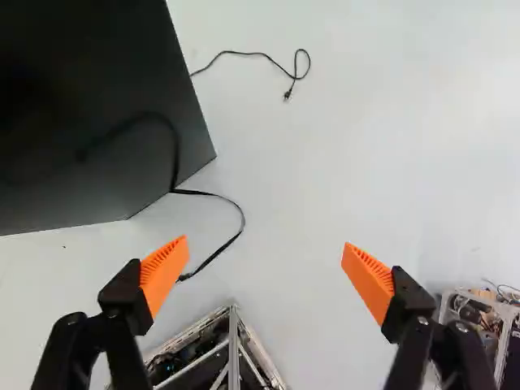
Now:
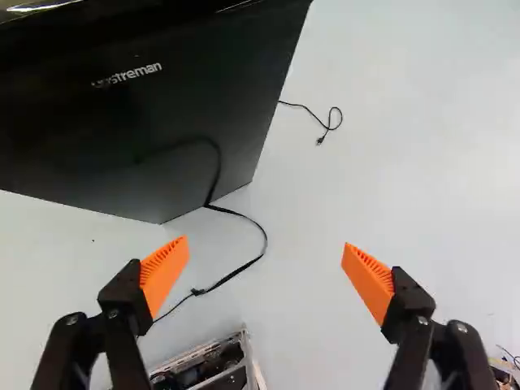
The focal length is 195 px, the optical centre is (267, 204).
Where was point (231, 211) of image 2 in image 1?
[200, 192]
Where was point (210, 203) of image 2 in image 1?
[177, 187]
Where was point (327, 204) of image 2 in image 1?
[303, 167]
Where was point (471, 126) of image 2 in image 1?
[457, 51]
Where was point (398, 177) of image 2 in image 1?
[377, 124]
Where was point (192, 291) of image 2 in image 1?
[179, 277]
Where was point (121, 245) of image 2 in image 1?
[92, 247]
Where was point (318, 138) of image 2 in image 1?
[285, 92]
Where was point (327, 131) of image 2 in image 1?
[293, 81]
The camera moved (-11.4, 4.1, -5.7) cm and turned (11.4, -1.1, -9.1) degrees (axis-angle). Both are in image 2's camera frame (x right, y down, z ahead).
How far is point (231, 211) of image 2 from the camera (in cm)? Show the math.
Same point in image 1: (200, 192)
Lens distortion: small
With the camera's turn undone = (200, 192) rotated by (-11.4, 1.1, 9.1) degrees = (204, 221)
Parallax in x = 204 − 231 = -27 px
Pixels from centre = 204 − 267 = -63 px
Depth = (focal length × move right − pixels from centre × move ahead) ÷ parallax = (195 × (-11.4) − (-63) × (-5.7)) ÷ (-27) = (-2223 − 359.1) ÷ (-27) = -2582.1 ÷ (-27) = 95.6 cm
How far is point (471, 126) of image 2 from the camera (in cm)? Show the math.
Same point in image 1: (457, 51)
Lens distortion: too large to triangulate
Depth ≈ 133.2 cm
